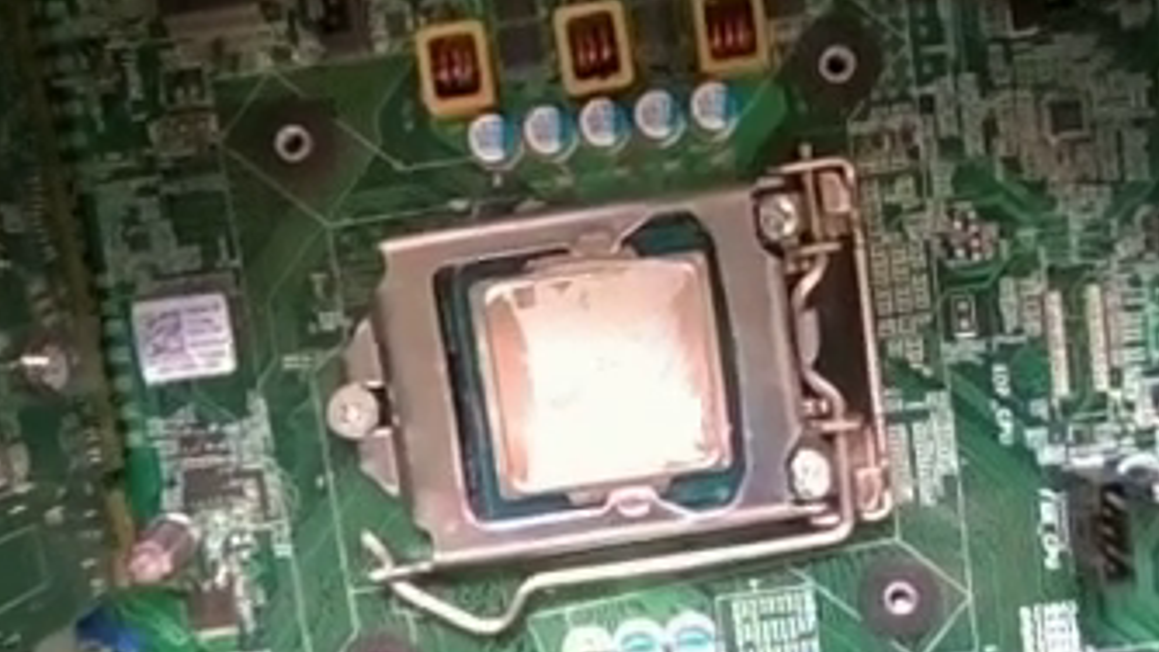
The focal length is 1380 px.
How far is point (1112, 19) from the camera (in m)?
0.186
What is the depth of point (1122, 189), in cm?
18.9
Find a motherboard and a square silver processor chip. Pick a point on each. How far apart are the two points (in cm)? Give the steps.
Motherboard: at (463, 178), depth ≈ 18.8 cm
Square silver processor chip: at (602, 348), depth ≈ 18.7 cm
Gap in the image plane ≈ 3.0 cm
Depth gap = 18.8 - 18.7 = 0.1 cm
Straight-line distance = √(gap in the image plane² + depth gap²) = √(3.0² + 0.1²) = 3.0 cm
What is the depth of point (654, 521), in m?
0.191
